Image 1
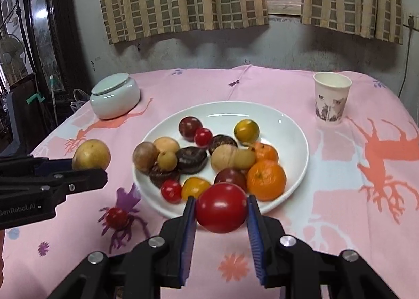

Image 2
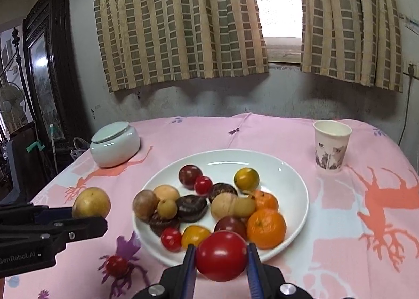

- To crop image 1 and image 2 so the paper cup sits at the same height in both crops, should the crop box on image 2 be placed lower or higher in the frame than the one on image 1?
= lower
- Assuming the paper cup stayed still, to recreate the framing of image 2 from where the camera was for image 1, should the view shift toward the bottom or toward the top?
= toward the top
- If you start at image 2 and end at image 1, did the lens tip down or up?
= down
